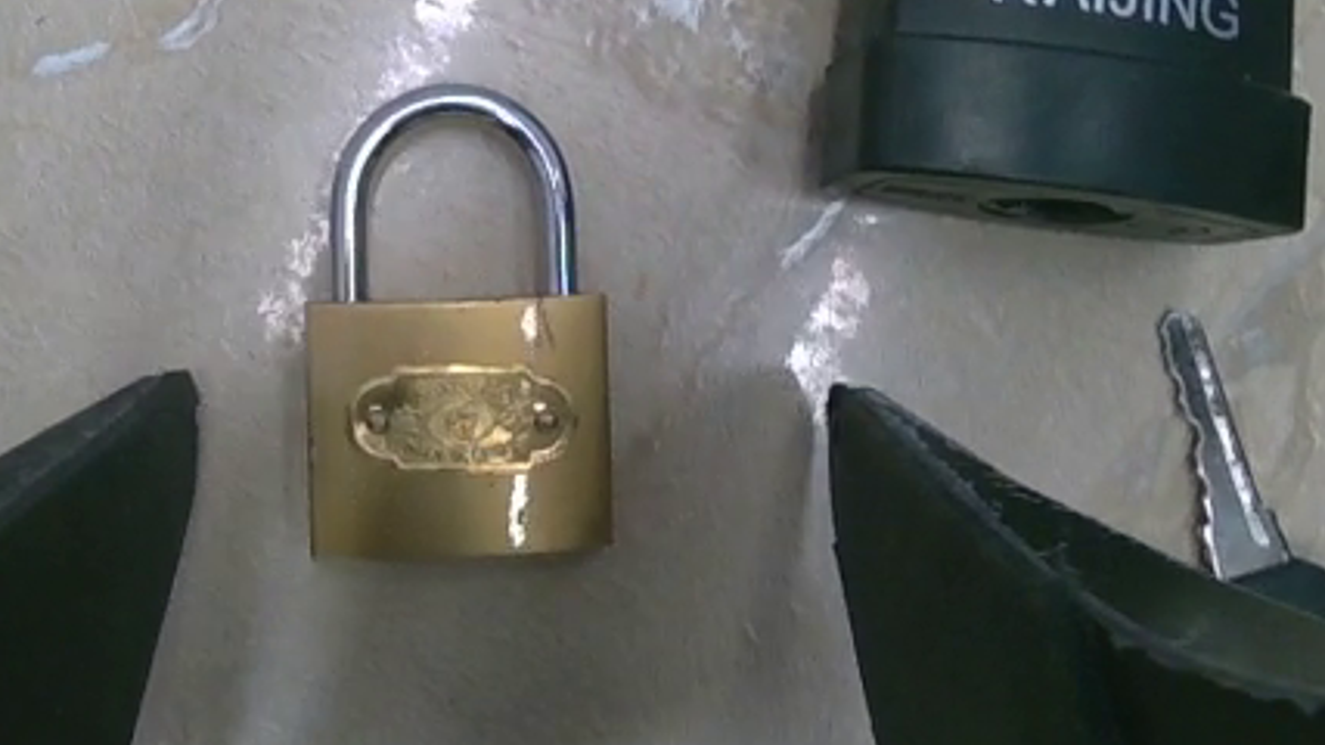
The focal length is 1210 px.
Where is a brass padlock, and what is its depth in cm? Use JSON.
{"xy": [454, 411], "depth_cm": 14.5}
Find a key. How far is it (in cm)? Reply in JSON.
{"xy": [1242, 544], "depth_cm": 16.5}
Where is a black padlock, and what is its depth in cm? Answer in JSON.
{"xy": [1062, 54], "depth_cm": 13.9}
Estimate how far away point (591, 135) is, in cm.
16.0
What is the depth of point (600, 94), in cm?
16.1
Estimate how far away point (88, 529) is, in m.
0.115
